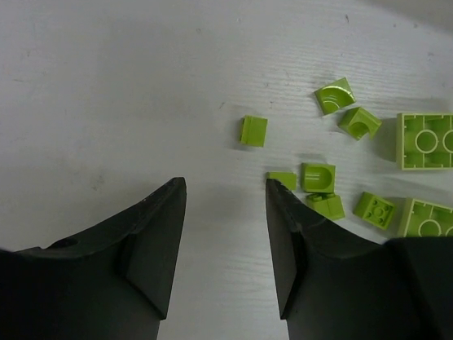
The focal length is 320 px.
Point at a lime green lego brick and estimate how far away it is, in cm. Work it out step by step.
Position in the image: (335, 96)
Edges: (318, 103), (350, 89)
Size in pixels = √((350 − 318)² + (103 − 89)²) = 35 px
True size ≈ 1.9 cm
Depth = focal length × true size ÷ size in pixels = 320 × 1.9 ÷ 35 = 17.4 cm
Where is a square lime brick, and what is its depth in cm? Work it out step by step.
Position in the image: (253, 125)
Edges: (251, 145), (256, 116)
Size in pixels = √((256 − 251)² + (145 − 116)²) = 29 px
True size ≈ 1.6 cm
Depth = focal length × true size ÷ size in pixels = 320 × 1.6 ÷ 29 = 17.7 cm
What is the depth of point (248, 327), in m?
0.190
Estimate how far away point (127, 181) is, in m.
0.184
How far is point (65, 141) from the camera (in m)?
0.181
